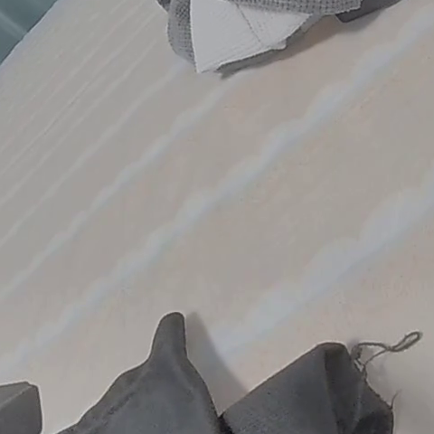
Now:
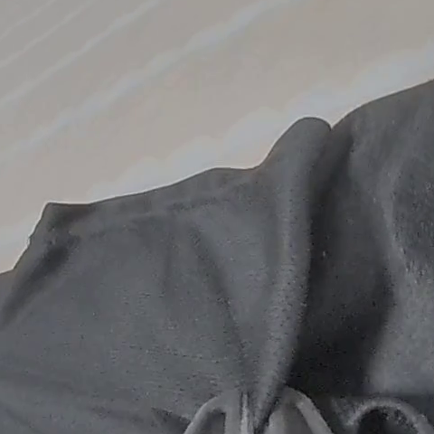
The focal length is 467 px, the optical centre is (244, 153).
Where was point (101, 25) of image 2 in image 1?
[42, 242]
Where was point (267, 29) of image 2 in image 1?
[173, 259]
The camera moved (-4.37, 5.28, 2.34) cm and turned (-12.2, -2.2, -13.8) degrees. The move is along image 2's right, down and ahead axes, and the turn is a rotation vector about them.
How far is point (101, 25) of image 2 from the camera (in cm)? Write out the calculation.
Same point in image 1: (42, 242)
Lens distortion: too large to triangulate
Depth ≈ 34.0 cm
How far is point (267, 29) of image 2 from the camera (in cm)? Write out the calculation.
Same point in image 1: (173, 259)
Lens distortion: small
Corrected for the turn = (173, 259) rotated by (12.2, 2.2, 13.8) degrees = (182, 141)
Disparity in y = 141 - 29 = 112 px
Pixels from centre = 141 - 153 = -12 px
Depth = (focal length · move down - pixels from centre · move ahead) / disparity = (467 · 5.28 - (-12) · 2.34) / 112 = (2465.76 - (-28.08)) / 112 = 2493.84 / 112 = 22.3 cm
